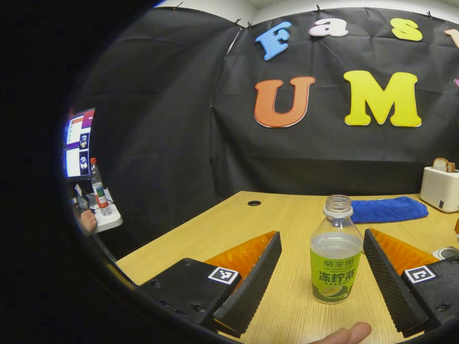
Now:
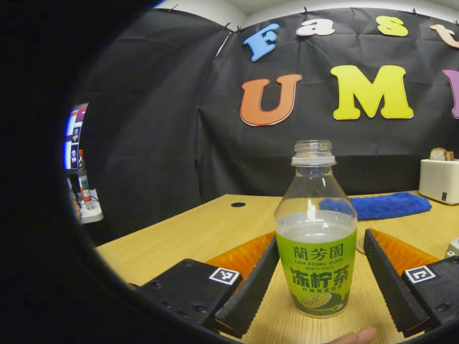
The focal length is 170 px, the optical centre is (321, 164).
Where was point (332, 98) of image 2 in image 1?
[344, 103]
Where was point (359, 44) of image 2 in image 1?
[373, 48]
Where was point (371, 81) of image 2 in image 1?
[383, 88]
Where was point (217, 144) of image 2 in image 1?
[232, 143]
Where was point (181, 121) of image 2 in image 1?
[195, 121]
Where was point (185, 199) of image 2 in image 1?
[200, 196]
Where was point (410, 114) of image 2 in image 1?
[418, 123]
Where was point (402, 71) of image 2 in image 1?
[414, 78]
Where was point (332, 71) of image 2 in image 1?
[345, 75]
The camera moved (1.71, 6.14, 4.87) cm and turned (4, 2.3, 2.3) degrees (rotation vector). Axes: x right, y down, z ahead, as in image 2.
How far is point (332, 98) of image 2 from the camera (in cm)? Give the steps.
Match in image 1: (344, 103)
Lens distortion: too large to triangulate
Estimated depth ≈ 66.1 cm
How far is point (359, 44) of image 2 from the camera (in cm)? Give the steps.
Match in image 1: (373, 48)
Lens distortion: too large to triangulate
Estimated depth ≈ 63.6 cm
